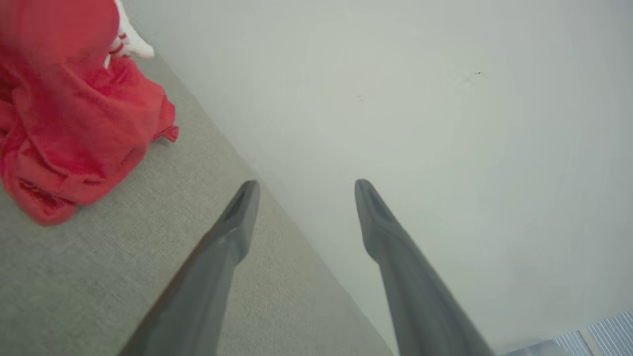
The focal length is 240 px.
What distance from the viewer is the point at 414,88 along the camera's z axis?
0.579m

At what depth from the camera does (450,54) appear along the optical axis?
0.547 metres

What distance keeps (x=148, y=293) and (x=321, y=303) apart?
293 millimetres

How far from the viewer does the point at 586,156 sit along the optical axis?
635 millimetres

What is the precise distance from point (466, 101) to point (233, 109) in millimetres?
575

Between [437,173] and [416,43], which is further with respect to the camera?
[437,173]

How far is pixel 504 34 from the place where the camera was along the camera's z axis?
1.726ft

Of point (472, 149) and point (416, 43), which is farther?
point (472, 149)

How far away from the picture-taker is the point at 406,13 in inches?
20.33

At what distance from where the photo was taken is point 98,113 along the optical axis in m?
0.140

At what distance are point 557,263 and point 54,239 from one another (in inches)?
48.41

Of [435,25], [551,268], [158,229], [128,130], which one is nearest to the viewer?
[128,130]

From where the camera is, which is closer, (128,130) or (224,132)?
(128,130)

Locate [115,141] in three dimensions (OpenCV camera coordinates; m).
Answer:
(-0.132, -0.019, 0.154)

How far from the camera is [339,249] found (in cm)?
77.3

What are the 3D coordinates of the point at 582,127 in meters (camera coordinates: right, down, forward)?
(0.703, -0.113, 0.602)

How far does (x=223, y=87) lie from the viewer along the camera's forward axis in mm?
579

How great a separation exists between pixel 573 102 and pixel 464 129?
281mm

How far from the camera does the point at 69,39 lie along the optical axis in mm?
123

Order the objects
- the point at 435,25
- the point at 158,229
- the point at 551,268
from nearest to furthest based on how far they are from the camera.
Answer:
the point at 158,229 → the point at 435,25 → the point at 551,268

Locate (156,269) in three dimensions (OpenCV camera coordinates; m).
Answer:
(-0.132, 0.082, 0.195)

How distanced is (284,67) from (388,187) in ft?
1.374

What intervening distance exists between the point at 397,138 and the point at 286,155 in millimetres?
294
